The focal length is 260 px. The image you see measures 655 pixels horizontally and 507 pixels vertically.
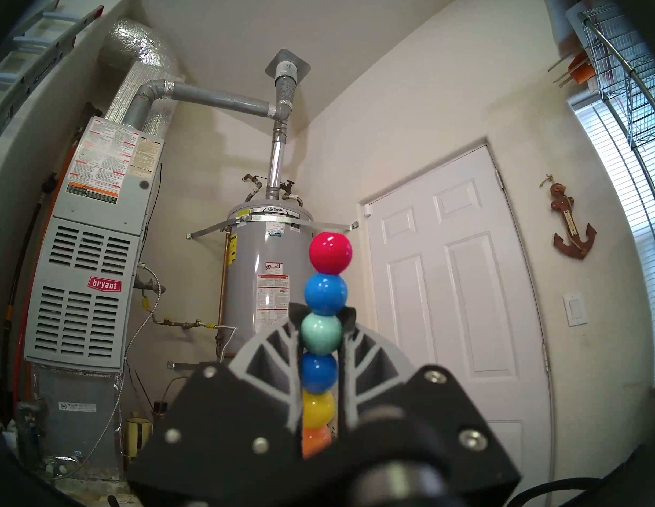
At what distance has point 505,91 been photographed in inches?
44.33

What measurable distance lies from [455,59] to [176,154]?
6.822 feet

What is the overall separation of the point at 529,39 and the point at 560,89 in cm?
39.4

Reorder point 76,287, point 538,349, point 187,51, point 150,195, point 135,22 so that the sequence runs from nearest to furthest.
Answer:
1. point 76,287
2. point 538,349
3. point 150,195
4. point 135,22
5. point 187,51

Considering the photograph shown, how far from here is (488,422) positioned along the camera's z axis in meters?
0.96

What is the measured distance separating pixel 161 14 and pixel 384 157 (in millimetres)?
1881

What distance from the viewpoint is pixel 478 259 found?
3.794 ft

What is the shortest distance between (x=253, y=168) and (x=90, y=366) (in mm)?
2072

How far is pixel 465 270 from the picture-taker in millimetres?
1197

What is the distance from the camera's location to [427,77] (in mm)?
1529

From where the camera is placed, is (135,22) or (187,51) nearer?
(135,22)

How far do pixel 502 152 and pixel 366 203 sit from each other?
84.7 centimetres

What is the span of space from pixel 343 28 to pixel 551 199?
1798mm

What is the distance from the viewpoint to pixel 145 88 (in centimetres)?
116.0

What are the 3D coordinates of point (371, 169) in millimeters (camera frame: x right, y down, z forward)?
(305, -571, 1751)

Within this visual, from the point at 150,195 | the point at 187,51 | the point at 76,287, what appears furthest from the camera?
the point at 187,51

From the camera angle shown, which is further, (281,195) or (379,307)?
(281,195)

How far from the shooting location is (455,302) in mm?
1198

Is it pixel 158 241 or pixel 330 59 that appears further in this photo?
pixel 330 59

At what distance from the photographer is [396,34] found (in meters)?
1.73

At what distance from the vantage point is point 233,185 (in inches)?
86.77

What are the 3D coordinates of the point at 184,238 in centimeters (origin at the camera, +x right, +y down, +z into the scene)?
(-102.9, -10.8, 180.5)

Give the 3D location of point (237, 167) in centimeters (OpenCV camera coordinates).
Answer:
(-80.9, -77.5, 228.9)
